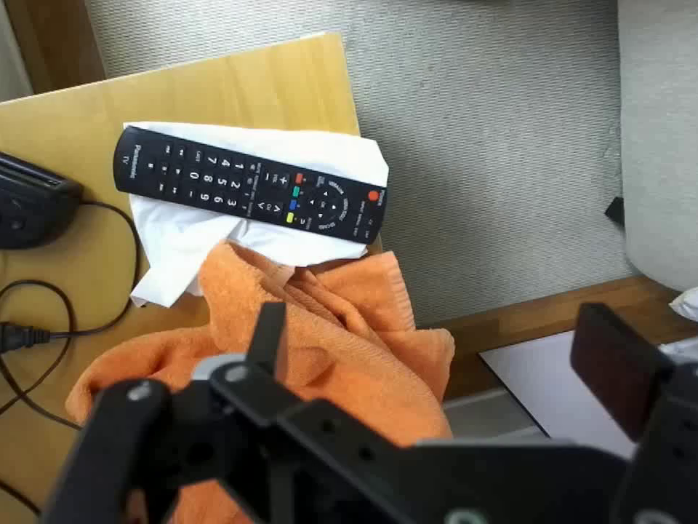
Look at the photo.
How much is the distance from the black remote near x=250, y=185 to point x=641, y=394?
In the real scene, the black remote near x=250, y=185 and point x=641, y=394 are separated by 13.0 inches, point to point.

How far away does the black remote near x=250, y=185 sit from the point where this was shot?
The range from the camera to the black remote near x=250, y=185 is 16.2 inches.

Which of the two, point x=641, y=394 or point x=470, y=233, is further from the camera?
Checking point x=641, y=394 against point x=470, y=233, the farther from the camera turns out to be point x=470, y=233.

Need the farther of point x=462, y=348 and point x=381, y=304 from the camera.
Of the two, point x=462, y=348 and point x=381, y=304, the farther is point x=462, y=348.

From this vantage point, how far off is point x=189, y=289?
Seen from the camera, point x=189, y=289 lies at a depth of 17.0 inches.

